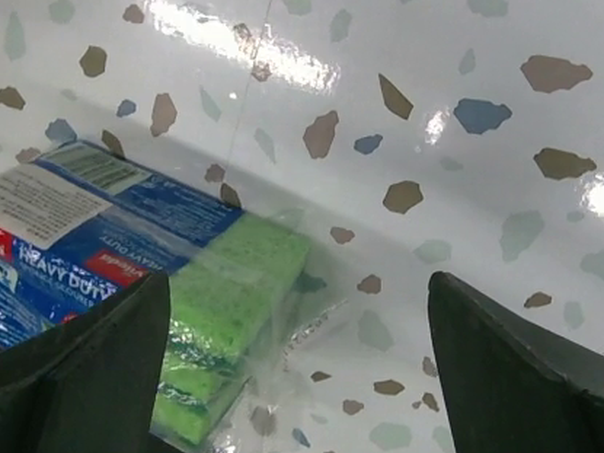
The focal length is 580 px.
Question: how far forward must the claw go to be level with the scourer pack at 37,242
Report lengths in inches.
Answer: Estimated 1.4 inches.

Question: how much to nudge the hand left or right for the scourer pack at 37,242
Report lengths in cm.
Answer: It's 8.9 centimeters left.

